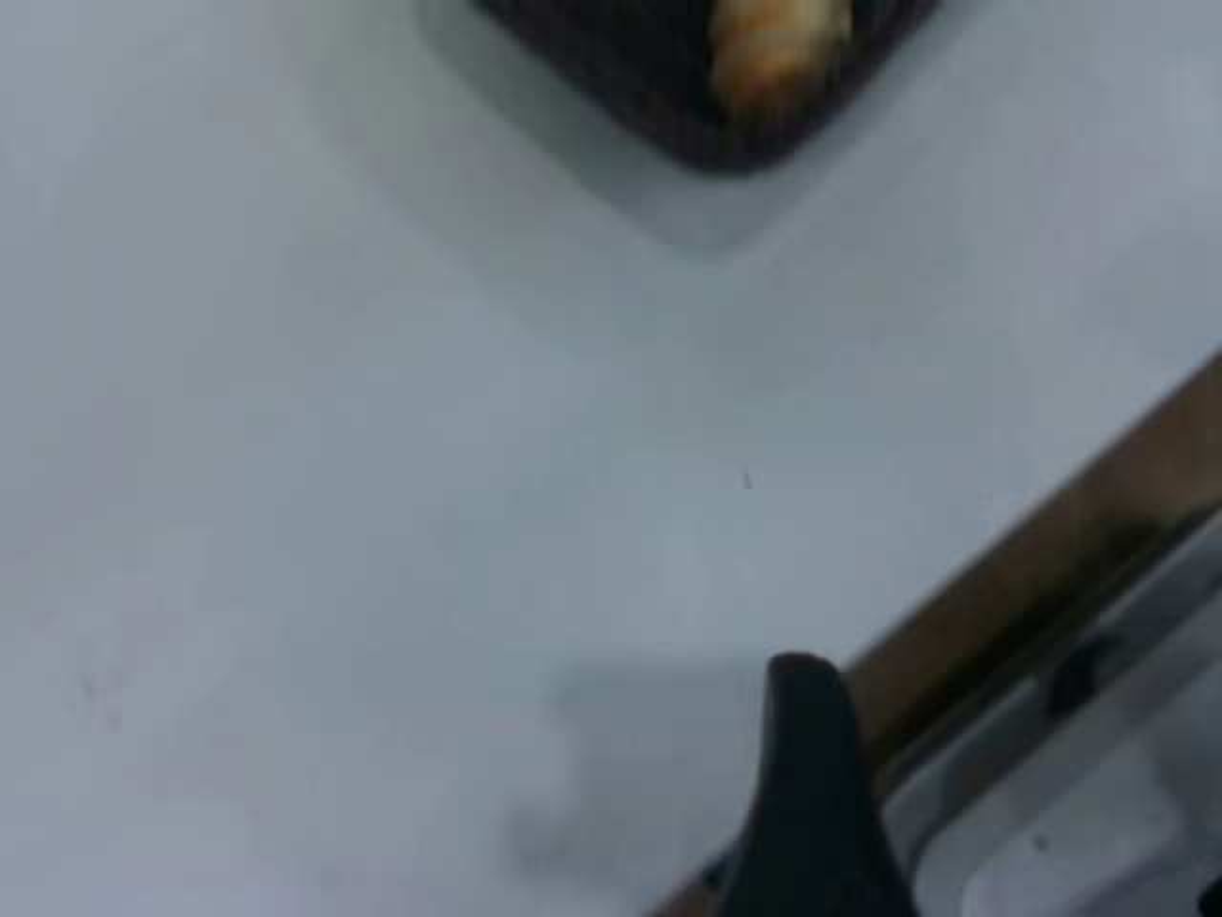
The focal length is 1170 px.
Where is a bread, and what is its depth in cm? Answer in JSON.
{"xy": [774, 46], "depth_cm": 44.8}
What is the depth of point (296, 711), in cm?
49.6
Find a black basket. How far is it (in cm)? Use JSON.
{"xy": [638, 56], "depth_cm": 50.5}
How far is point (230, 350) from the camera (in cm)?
51.6
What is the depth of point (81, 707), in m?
0.499
